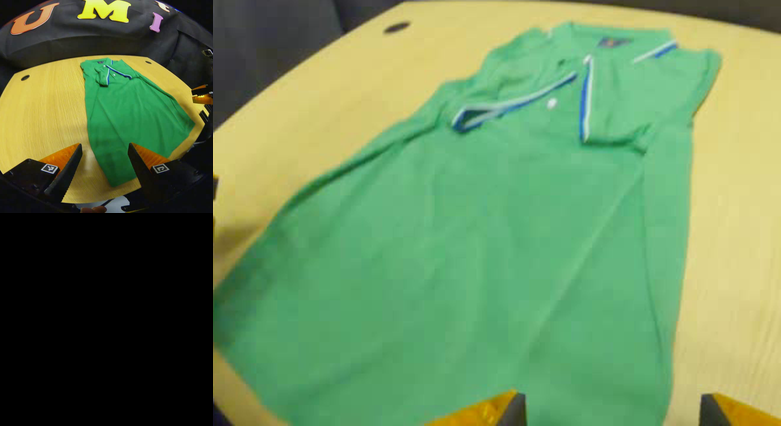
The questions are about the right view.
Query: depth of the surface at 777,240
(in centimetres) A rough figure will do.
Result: 25
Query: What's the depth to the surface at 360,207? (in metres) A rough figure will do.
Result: 0.38
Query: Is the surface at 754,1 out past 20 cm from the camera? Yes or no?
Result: Yes.
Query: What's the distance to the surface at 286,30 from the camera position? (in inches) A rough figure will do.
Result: 31
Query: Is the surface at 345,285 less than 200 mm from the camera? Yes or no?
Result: No.
